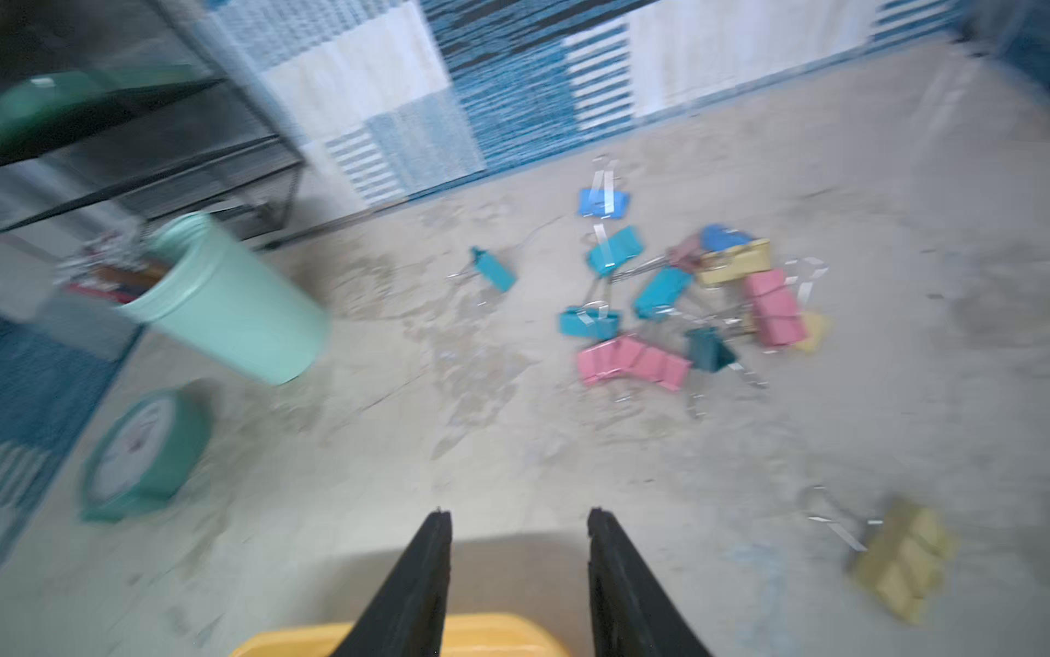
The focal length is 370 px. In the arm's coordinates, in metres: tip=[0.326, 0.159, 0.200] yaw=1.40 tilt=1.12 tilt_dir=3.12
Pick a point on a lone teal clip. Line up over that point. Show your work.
Lone teal clip: at (493, 269)
Where the gripper would land: (607, 586)
Offset right in the image ≈ -0.075 m
Offset up in the image ≈ 0.248 m
Image right, in the arm's axes = (cos(yaw), sin(yaw)) = (cos(1.40), sin(1.40)) = (0.170, 0.985)
Image up, in the arm's axes = (-sin(yaw), cos(yaw)) = (-0.985, 0.170)
Move = offset right * image right + offset up * image up = -0.075 * (0.170, 0.985) + 0.248 * (-0.985, 0.170) = (-0.257, -0.032) m
Target = tip + move = (0.326, 0.159) + (-0.257, -0.032) = (0.069, 0.127) m
Length of the move = sqrt((-0.257)^2 + (-0.032)^2) = 0.259 m
Lined up before moving (within 0.02 m)? 0.259 >= 0.02, so no
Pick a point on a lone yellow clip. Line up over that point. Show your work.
Lone yellow clip: at (903, 557)
Where the gripper would land: (607, 586)
Offset right in the image ≈ 0.159 m
Offset up in the image ≈ 0.009 m
Image right, in the arm's axes = (cos(yaw), sin(yaw)) = (cos(1.40), sin(1.40)) = (0.170, 0.985)
Image up, in the arm's axes = (-sin(yaw), cos(yaw)) = (-0.985, 0.170)
Move = offset right * image right + offset up * image up = 0.159 * (0.170, 0.985) + 0.009 * (-0.985, 0.170) = (0.018, 0.158) m
Target = tip + move = (0.326, 0.159) + (0.018, 0.158) = (0.344, 0.317) m
Length of the move = sqrt(0.018^2 + 0.158^2) = 0.159 m
Lined up before moving (within 0.02 m)? 0.159 >= 0.02, so no
